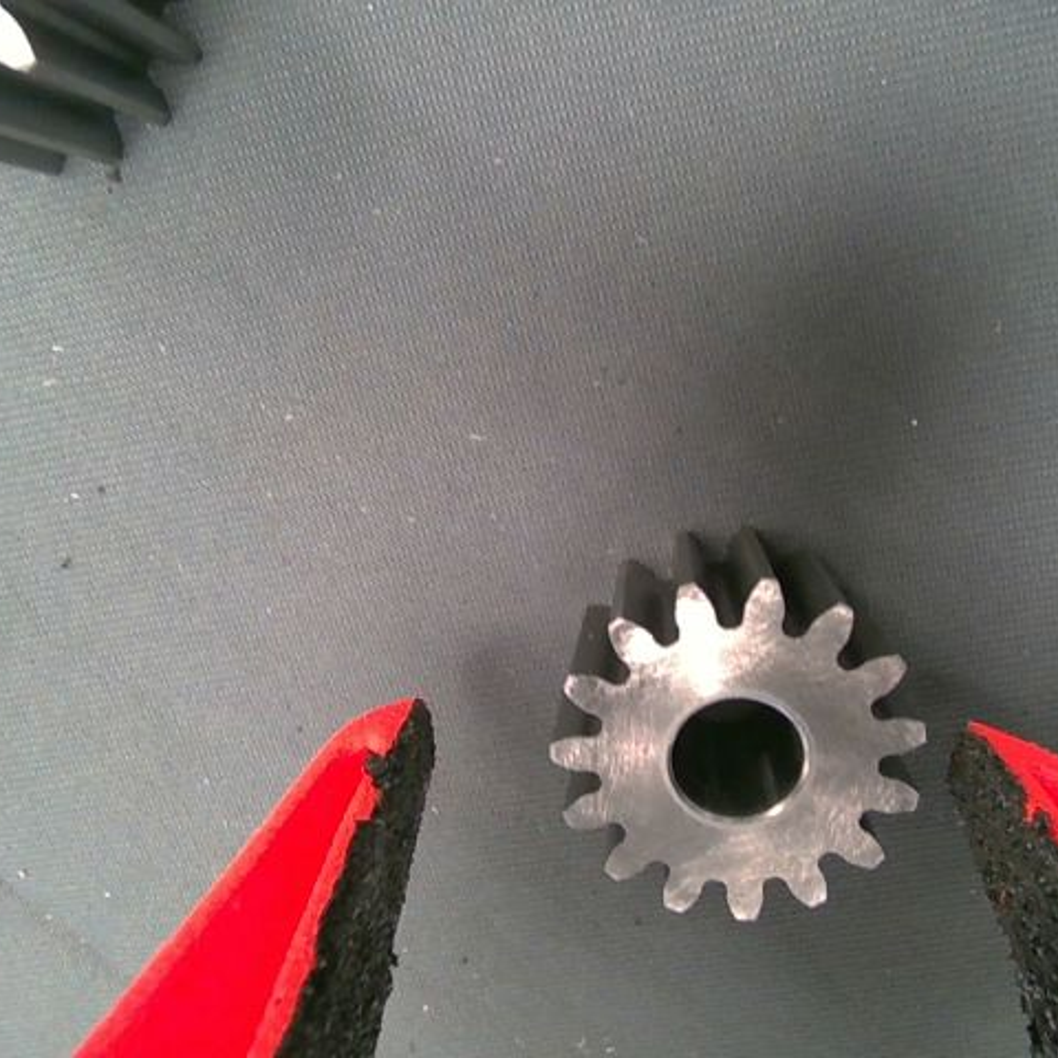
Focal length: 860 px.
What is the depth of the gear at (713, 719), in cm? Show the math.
Actual size ≈ 3.8 cm
Edges: (615, 604), (827, 852)
Size in the image = √((827 − 615)² + (852 − 604)²) = 326 px
Distance from the camera = focal length × actual size / size in the image = 860 × 3.8 / 326 = 10.0 cm
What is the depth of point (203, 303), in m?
0.108
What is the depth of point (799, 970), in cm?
13.0
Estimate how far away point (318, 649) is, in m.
0.119
